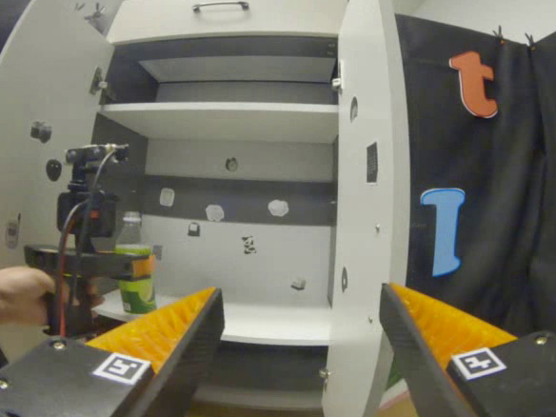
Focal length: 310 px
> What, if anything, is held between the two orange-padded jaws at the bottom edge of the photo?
Nothing is held between those jaws.
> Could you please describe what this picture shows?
The picture shows an open white cabinet with patches on its surfaces, a hand at the left holding a gripper-like device by a green-labelled bottle, a dark curtain with an orange letter and a blue letter at the right, and two orange-padded gripper jaws in the foreground.
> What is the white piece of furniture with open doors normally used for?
A cabinet of this kind is normally used for storing items on its shelves.
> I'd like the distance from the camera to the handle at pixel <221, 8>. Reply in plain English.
I'd say 472 millimetres.
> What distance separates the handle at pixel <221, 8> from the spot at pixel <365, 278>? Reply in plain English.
Somewhere around 591 millimetres.
